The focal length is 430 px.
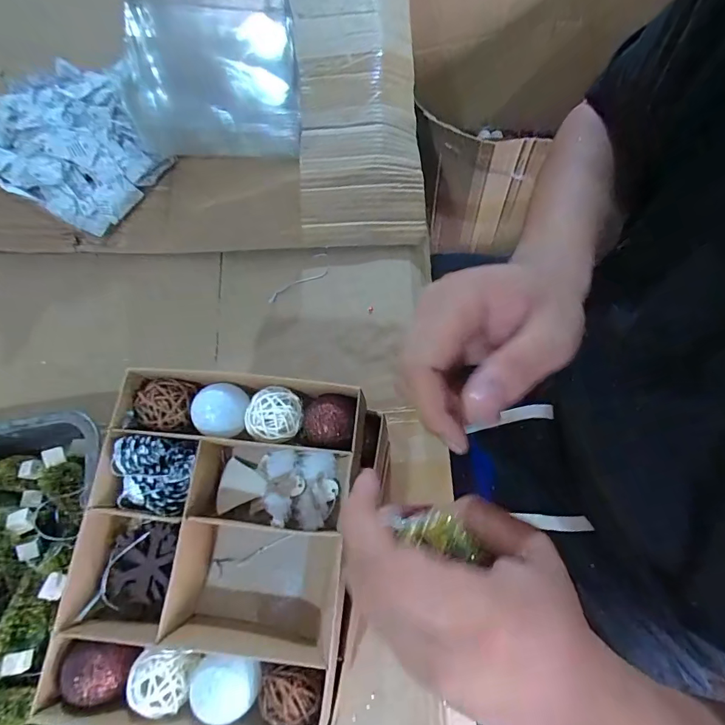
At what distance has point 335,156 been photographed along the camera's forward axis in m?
0.520

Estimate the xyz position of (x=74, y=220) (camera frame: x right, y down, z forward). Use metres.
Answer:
(-0.313, -0.155, 0.503)

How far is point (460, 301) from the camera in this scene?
8.02 inches

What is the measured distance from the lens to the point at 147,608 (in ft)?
0.932

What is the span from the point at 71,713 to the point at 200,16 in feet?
2.243

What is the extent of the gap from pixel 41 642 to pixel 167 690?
20.4cm

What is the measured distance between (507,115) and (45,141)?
1.164 metres

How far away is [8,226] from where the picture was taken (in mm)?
514

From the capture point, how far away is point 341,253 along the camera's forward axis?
501 mm

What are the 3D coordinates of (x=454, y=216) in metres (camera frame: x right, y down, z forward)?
(0.173, -0.267, 0.778)

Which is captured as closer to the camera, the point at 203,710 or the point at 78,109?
the point at 203,710

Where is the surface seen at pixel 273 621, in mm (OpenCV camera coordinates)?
(-57, 171, 283)

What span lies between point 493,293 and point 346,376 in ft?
0.917

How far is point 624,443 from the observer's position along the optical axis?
305mm

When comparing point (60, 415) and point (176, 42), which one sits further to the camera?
point (176, 42)

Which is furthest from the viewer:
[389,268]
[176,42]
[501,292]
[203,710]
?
[176,42]

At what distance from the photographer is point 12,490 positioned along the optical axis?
16.98 inches

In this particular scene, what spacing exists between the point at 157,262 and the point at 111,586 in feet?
1.150

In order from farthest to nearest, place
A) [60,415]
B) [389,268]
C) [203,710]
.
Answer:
1. [389,268]
2. [60,415]
3. [203,710]

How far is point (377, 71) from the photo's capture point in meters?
0.553

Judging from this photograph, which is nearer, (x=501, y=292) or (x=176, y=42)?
(x=501, y=292)

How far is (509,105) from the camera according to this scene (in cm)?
120.9

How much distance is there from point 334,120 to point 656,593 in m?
0.592
